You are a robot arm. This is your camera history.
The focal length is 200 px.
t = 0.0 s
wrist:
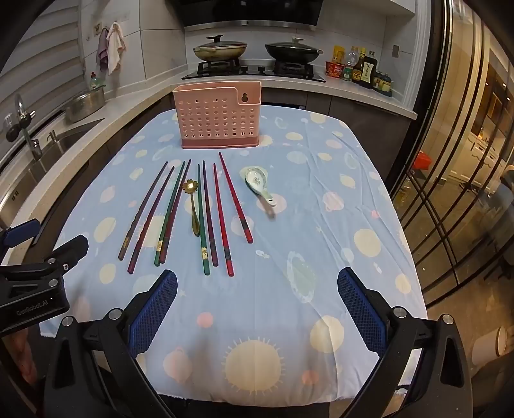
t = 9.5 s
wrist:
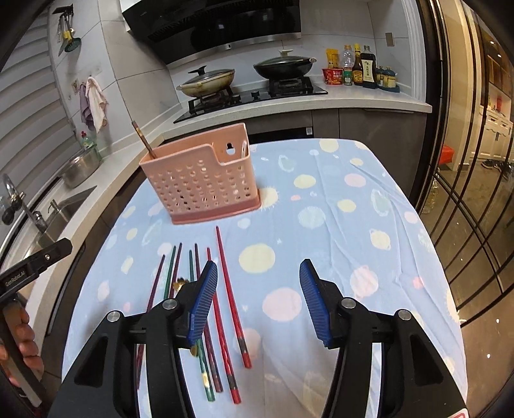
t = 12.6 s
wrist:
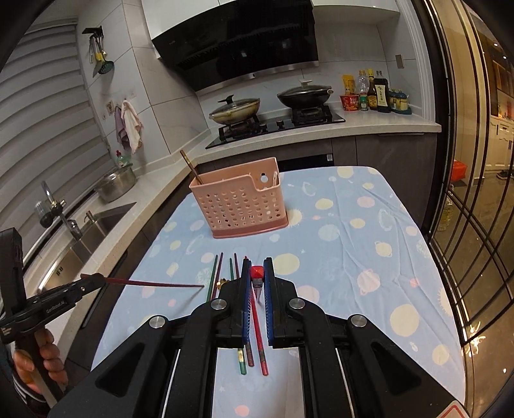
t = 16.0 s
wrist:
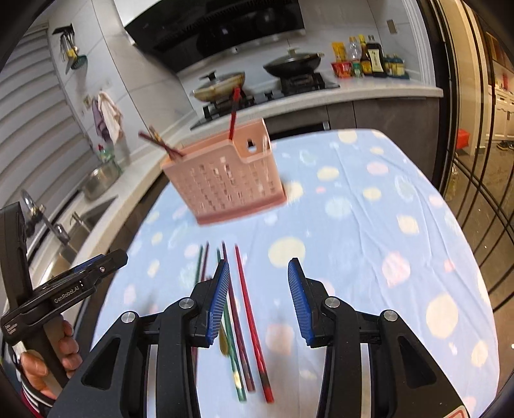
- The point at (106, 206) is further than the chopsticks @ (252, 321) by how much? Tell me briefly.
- Around 375 millimetres deeper.
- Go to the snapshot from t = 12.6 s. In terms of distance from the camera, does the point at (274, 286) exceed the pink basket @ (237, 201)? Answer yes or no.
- no
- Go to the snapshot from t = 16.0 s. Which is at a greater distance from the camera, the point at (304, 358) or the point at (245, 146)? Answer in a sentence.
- The farther one is the point at (245, 146).
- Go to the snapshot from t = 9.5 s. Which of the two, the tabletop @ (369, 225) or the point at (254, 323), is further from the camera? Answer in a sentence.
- The more distant is the tabletop @ (369, 225).
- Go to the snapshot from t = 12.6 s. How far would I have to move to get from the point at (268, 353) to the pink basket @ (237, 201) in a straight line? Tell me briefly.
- Looks like 292 millimetres.
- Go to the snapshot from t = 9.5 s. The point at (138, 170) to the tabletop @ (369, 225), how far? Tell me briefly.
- Approximately 752 millimetres.
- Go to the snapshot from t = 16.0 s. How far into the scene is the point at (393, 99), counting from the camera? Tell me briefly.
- Around 602 millimetres.
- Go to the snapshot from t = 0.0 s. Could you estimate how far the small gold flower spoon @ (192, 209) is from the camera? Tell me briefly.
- Around 311 millimetres.
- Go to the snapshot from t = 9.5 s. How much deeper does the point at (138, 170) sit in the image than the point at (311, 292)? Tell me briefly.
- Looks like 548 millimetres.
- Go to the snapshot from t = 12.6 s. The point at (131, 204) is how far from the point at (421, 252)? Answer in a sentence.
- It comes to 946 millimetres.
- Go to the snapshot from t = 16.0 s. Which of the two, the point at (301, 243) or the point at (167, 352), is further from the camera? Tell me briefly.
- the point at (301, 243)
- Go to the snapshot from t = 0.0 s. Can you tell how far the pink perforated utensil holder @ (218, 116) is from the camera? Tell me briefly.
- Estimated at 375 millimetres.
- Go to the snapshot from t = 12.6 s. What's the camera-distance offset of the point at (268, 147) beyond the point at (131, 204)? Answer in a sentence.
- The point at (268, 147) sits 179 millimetres further back.
